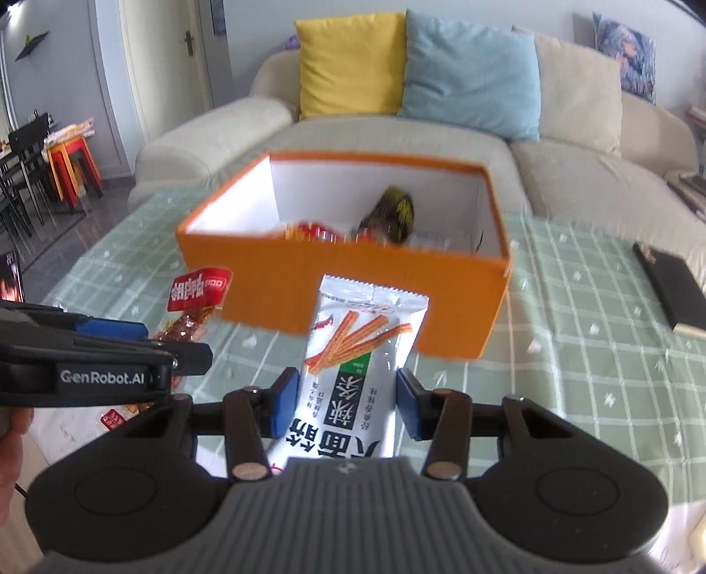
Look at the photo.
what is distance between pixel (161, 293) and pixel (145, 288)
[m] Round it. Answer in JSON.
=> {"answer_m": 0.04}
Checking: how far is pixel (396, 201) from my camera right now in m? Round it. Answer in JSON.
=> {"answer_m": 0.40}
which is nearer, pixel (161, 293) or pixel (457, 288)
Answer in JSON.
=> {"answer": "pixel (457, 288)"}
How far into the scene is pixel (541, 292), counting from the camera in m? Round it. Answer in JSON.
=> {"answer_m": 0.35}
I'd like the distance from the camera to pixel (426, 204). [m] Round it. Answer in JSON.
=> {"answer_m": 0.41}
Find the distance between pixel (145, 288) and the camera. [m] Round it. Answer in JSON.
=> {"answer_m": 0.39}
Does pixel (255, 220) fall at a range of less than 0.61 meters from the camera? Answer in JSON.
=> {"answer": true}
